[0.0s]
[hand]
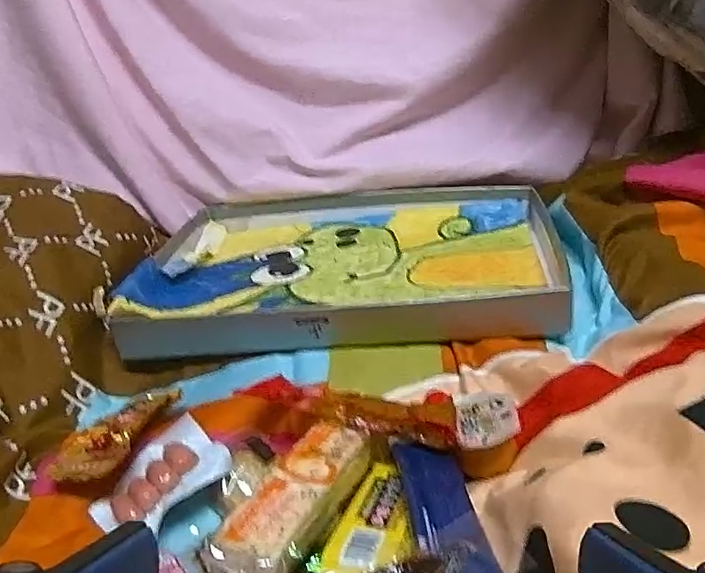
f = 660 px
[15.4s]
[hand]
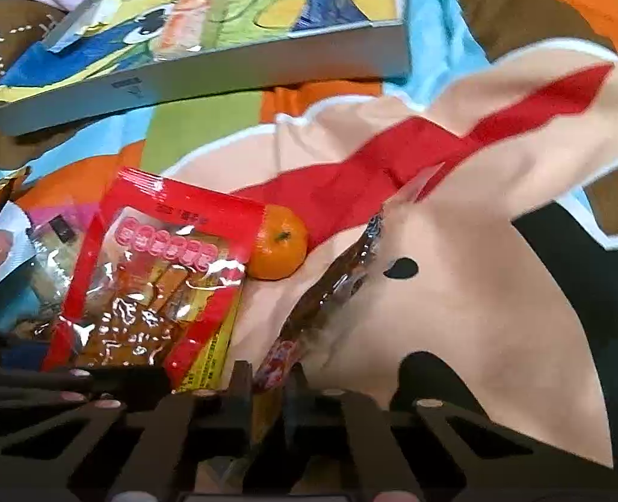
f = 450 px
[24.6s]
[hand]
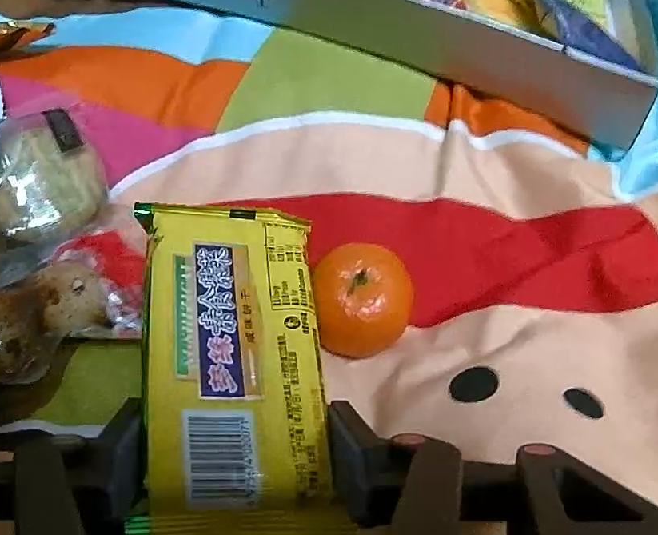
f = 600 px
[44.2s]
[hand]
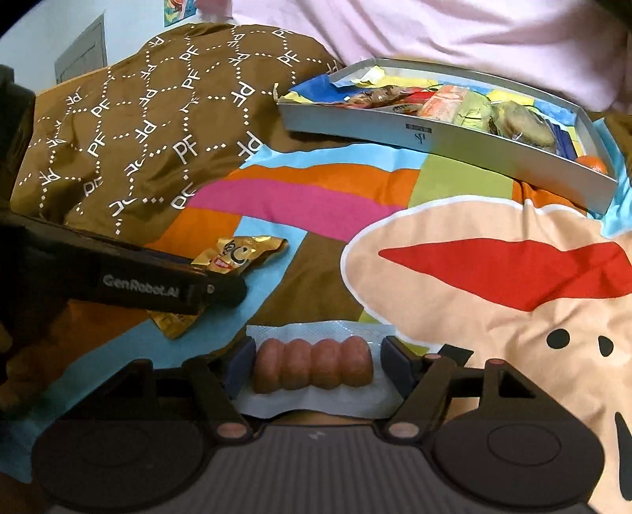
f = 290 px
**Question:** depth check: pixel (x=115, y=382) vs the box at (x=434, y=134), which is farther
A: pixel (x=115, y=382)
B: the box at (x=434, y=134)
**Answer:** B: the box at (x=434, y=134)

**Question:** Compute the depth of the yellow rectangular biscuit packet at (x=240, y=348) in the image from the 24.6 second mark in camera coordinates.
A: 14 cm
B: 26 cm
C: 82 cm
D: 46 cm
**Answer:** A: 14 cm

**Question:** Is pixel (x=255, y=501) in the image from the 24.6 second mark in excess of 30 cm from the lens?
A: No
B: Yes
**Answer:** A: No

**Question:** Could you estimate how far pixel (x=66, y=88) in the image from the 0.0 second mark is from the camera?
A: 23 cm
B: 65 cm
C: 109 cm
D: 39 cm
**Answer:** B: 65 cm

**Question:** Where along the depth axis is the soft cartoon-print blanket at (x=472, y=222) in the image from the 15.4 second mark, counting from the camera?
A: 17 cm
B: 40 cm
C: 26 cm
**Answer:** A: 17 cm

